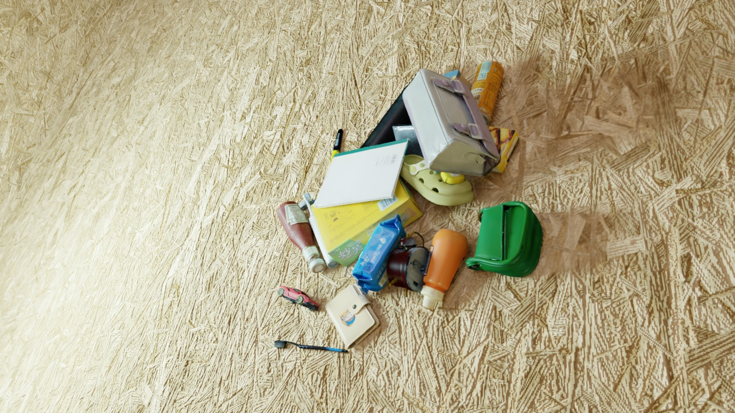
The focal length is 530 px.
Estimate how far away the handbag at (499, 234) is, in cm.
93.0
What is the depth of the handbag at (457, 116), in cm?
101.9
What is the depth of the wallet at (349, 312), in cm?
103.9
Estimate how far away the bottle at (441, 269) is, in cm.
96.5
